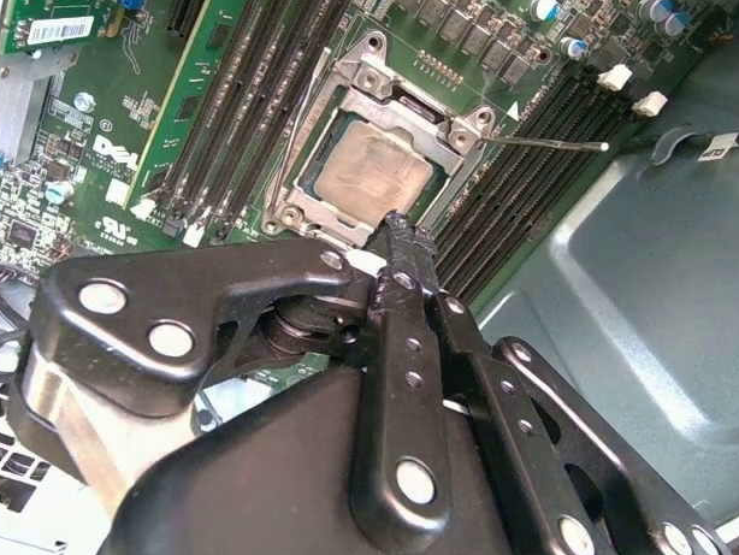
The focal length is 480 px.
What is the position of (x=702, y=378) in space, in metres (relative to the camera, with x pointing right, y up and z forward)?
(0.101, -0.031, 0.144)

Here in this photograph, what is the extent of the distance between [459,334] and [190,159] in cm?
15.2

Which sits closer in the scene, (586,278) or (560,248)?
(586,278)

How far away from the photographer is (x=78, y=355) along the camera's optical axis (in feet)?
0.205

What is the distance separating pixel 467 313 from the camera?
0.422 feet

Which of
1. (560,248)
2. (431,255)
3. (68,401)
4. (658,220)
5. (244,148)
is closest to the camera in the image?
(68,401)

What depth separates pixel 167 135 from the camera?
0.183 m

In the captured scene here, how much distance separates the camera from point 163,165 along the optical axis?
7.71 inches

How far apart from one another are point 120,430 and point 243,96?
166mm

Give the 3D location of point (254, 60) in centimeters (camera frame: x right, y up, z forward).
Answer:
(-4.6, 8.7, 19.0)

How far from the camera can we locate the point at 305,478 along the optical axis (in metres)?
0.063

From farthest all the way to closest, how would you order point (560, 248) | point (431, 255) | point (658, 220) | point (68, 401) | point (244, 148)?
1. point (560, 248)
2. point (244, 148)
3. point (658, 220)
4. point (431, 255)
5. point (68, 401)

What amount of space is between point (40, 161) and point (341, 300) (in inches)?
7.20

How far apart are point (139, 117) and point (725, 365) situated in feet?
0.765

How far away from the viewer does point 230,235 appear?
0.762 ft

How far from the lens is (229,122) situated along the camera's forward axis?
0.660ft

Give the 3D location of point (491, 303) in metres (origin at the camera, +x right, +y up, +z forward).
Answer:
(0.065, -0.014, 0.254)

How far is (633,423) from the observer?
6.06 inches

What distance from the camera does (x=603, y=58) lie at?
0.586 ft

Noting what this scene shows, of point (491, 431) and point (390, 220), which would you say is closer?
point (491, 431)

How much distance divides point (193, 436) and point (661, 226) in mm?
186

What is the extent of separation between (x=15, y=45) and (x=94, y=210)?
107mm

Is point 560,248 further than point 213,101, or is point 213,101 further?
point 560,248
